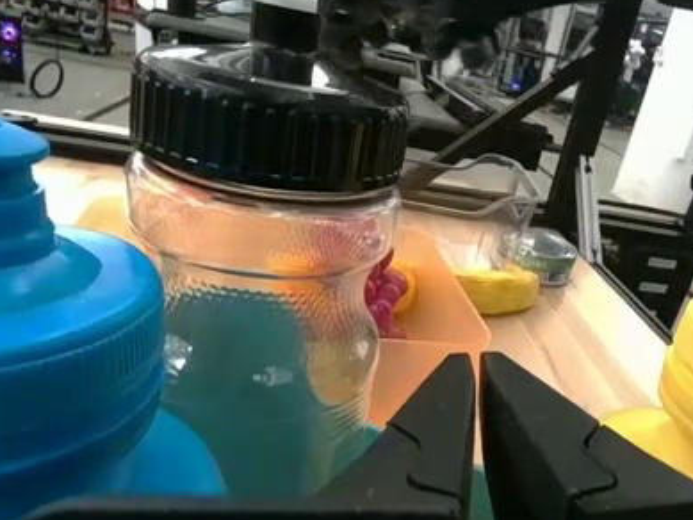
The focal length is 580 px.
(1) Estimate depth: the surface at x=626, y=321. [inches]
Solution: Roughly 21 in
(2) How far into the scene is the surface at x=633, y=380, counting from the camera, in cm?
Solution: Roughly 44 cm
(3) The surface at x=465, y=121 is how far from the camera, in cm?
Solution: Roughly 105 cm
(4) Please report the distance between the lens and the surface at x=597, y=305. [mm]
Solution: Roughly 565 mm
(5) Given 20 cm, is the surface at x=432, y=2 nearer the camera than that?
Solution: No
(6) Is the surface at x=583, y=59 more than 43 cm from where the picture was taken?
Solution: Yes
